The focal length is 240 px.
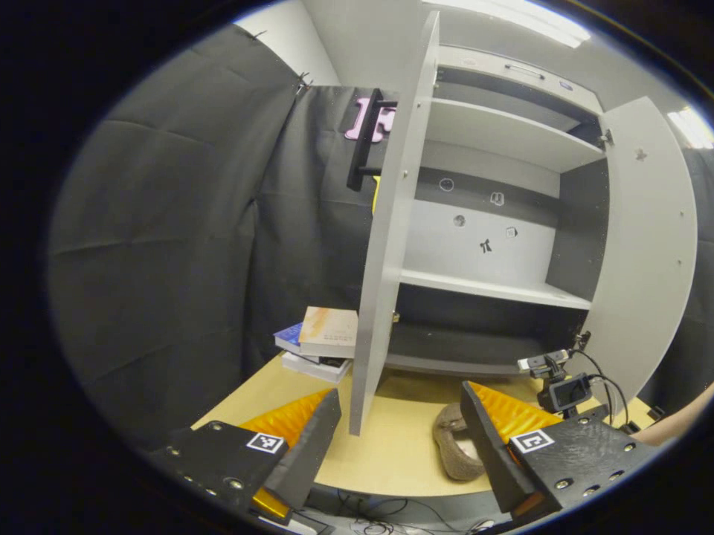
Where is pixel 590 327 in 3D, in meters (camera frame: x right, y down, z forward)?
(0.519, 0.158, 0.324)

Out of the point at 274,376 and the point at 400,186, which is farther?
the point at 274,376

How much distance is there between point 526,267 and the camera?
598 mm

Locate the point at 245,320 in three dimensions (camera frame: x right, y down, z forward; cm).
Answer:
(-56.6, 29.2, 106.7)

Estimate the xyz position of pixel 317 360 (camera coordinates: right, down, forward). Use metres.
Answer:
(-0.112, 0.277, 0.578)

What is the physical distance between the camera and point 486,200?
588mm

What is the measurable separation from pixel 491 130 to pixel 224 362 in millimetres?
1469

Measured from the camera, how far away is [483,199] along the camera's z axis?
0.589m

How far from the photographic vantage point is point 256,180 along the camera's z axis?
969 mm

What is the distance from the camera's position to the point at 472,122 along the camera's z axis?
43.3 cm

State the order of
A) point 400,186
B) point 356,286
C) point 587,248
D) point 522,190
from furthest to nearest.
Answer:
point 356,286
point 522,190
point 587,248
point 400,186

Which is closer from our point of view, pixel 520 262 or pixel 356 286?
pixel 520 262

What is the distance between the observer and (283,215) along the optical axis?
983 mm

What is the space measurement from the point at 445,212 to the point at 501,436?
646 millimetres

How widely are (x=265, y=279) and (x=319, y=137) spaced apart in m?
0.767

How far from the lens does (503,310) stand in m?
0.638

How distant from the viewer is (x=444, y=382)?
55.3 cm

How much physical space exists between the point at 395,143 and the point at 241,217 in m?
0.979

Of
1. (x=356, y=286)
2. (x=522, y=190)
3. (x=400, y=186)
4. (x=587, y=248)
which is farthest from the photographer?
(x=356, y=286)

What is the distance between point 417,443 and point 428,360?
22.6 cm

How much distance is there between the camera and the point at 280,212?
0.983 m

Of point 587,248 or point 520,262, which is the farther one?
point 520,262

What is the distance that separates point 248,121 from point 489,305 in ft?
4.414
